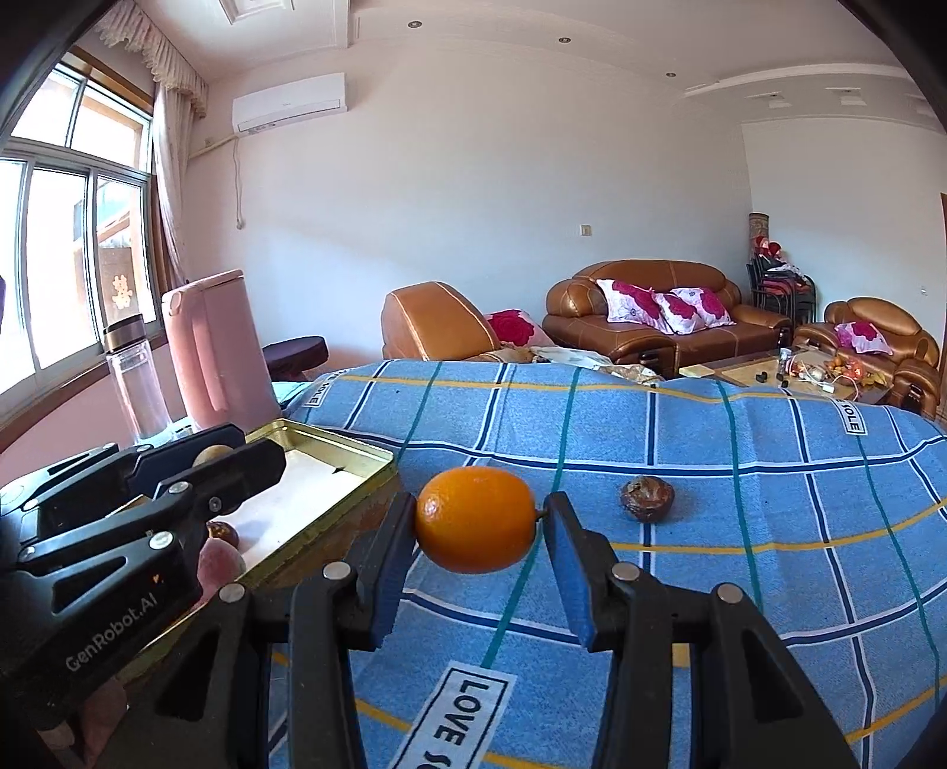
The side of the image the dark wrinkled fruit at pixel (646, 498) must move toward to reach the orange at pixel (474, 519) is the left.
In this photo, the way the blue checked cloth at pixel (739, 532) must go, left or right, to reach the orange at pixel (474, 519) is left.
In distance from the camera, the blue checked cloth at pixel (739, 532) compared with the orange at pixel (474, 519) is farther.
the orange at pixel (474, 519) is the destination; in depth from the camera, the dark wrinkled fruit at pixel (646, 498) goes closer
